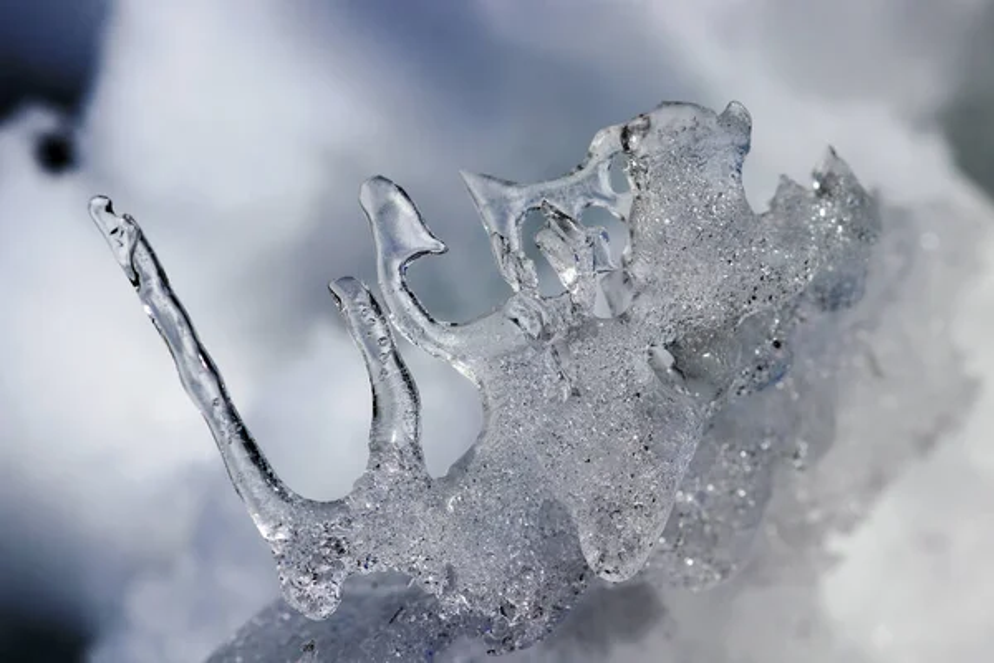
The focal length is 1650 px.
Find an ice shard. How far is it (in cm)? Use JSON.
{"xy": [562, 375], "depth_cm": 18.0}
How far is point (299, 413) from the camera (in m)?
0.24
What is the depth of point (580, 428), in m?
0.18
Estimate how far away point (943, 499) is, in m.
0.23
